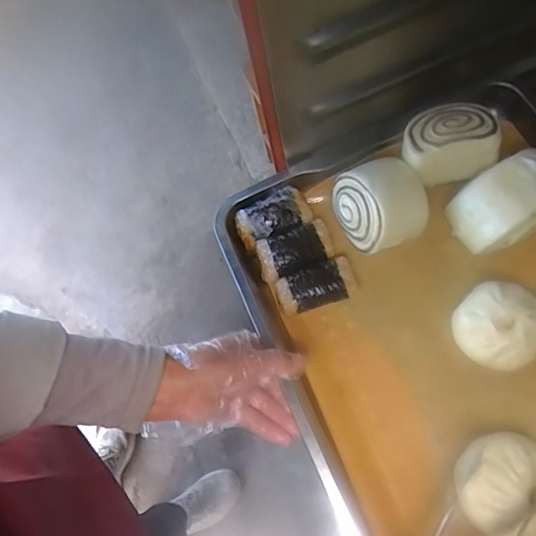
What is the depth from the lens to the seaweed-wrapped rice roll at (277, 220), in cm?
52.9
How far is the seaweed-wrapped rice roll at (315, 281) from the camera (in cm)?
50.9
